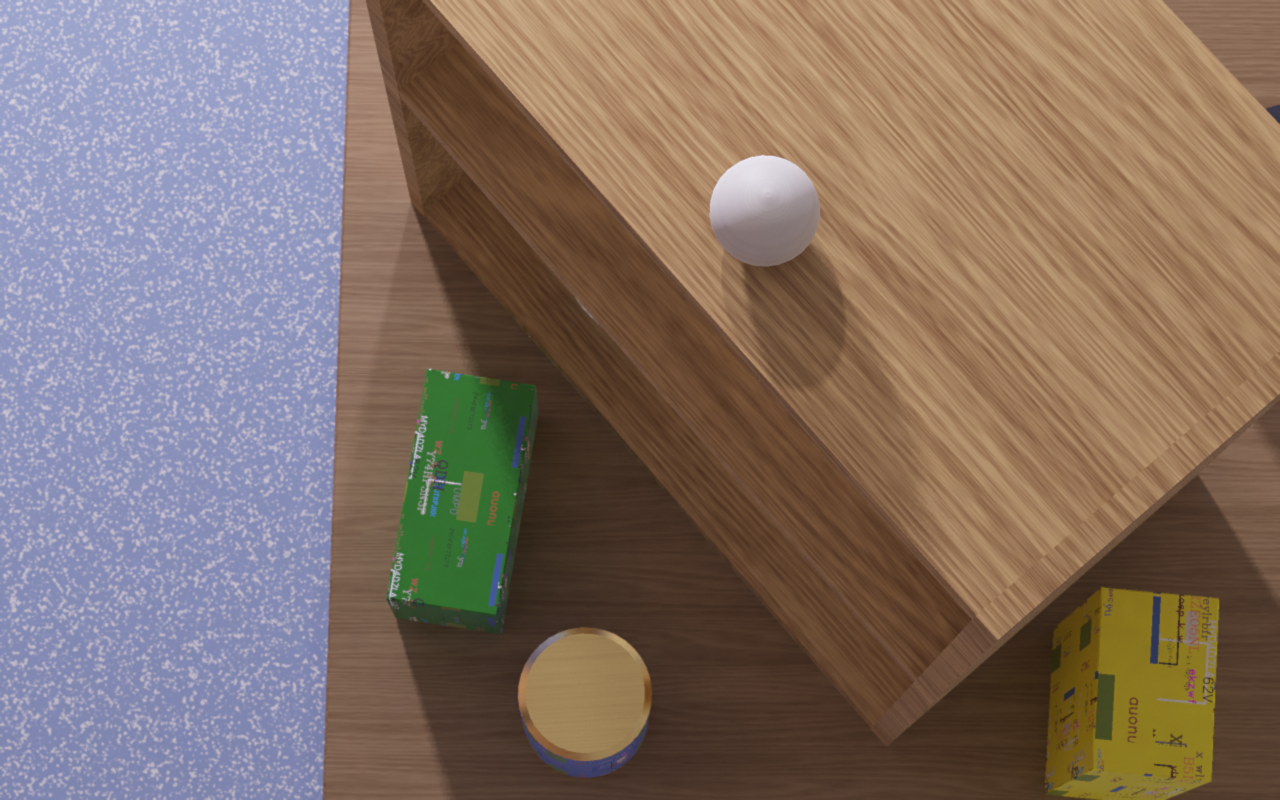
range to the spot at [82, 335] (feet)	7.5
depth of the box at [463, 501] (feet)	5.1
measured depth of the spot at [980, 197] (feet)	3.9
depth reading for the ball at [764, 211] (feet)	3.8
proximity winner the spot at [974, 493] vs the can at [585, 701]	spot at [974, 493]
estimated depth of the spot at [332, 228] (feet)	7.6
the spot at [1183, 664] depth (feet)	4.8
